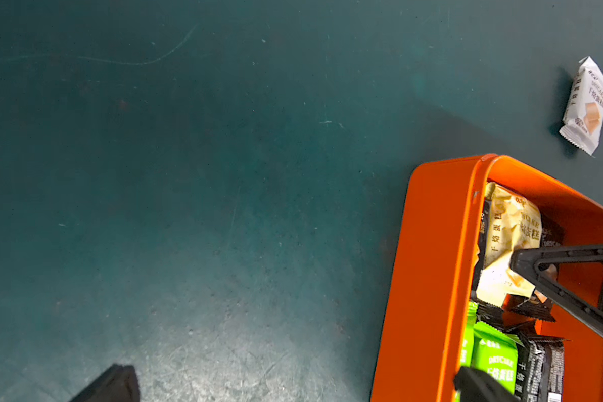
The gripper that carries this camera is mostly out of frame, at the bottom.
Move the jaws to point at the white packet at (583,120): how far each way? Right: 27.3 cm, then up: 0.4 cm.
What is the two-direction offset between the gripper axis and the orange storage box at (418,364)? Right: 7.1 cm, then down: 8.4 cm.
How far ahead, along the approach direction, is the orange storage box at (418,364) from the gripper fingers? About 7.5 cm.
